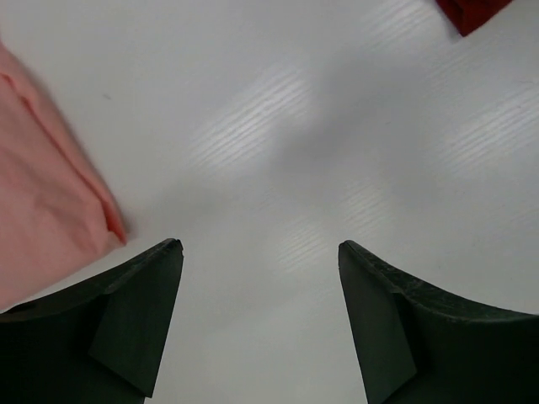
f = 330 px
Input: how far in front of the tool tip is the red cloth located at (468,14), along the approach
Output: 0.134 meters.
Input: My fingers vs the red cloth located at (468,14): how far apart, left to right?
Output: Right 0.126 meters.
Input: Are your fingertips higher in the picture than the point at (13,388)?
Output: Yes.
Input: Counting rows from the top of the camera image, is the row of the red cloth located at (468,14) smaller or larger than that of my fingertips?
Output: Smaller.
